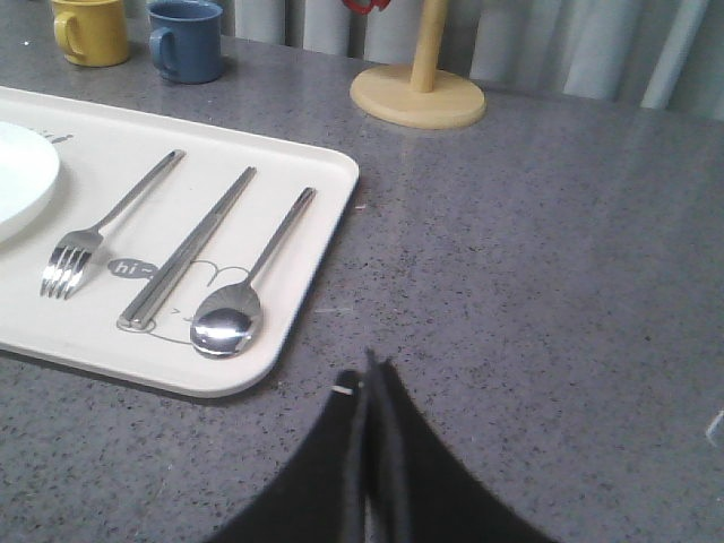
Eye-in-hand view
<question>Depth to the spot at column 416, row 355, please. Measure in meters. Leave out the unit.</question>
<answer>0.320</answer>
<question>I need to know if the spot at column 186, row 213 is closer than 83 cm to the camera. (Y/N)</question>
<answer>Y</answer>
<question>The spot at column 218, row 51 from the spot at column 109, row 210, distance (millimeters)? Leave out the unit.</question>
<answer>276</answer>
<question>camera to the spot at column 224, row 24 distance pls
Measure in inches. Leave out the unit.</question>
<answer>29.2</answer>
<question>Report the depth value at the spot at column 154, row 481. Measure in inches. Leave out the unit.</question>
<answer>9.8</answer>
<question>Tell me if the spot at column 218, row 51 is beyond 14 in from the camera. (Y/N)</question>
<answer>Y</answer>
